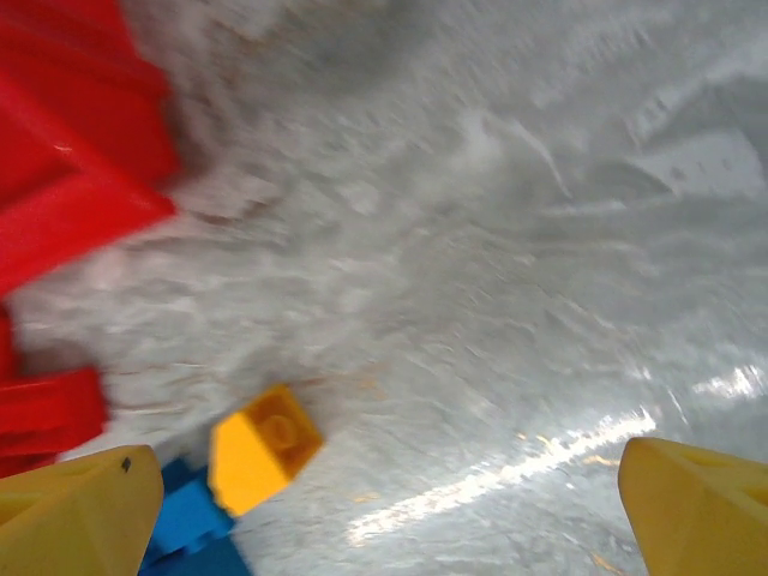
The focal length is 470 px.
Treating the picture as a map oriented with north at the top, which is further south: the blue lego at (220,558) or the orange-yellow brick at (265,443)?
the blue lego
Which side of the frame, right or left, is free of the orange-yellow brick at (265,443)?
right
